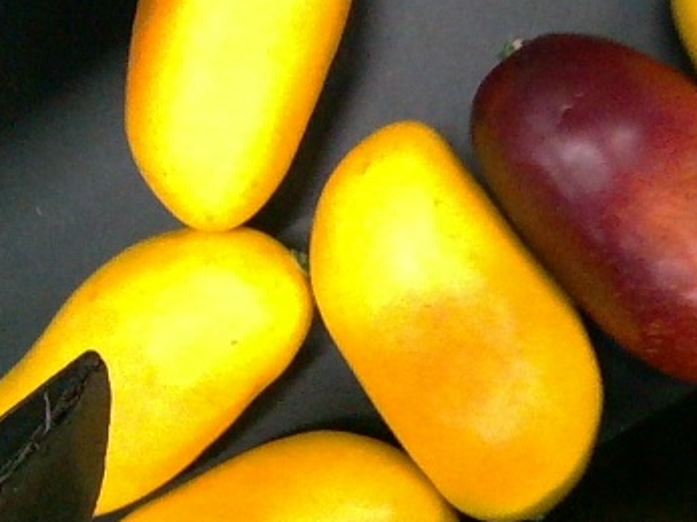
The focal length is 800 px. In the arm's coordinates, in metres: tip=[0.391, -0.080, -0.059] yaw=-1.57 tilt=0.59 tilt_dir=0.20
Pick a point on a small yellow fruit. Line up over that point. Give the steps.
Small yellow fruit: pixel (195, 318)
Spot straight below the gripper: (453, 322)
Error right in the image ~ -0.067 m
Error up in the image ~ -0.002 m
Image right, in the arm's axes = (cos(yaw), sin(yaw)) = (cos(-1.57), sin(-1.57)) = (0.001, -1.000)
Image up, in the arm's axes = (-sin(yaw), cos(yaw)) = (1.000, 0.001)
Move = error right * image right + error up * image up = -0.067 * (0.001, -1.000) + (-0.002) * (1.000, 0.001) = (-0.002, 0.067) m
New position = tip + move = (0.391, -0.080) + (-0.002, 0.067) = (0.389, -0.013) m
Length of the move = sqrt((-0.002)**2 + 0.067**2) = 0.067 m
Already lined up (within 0.02 m)? 0.067 >= 0.02, so no
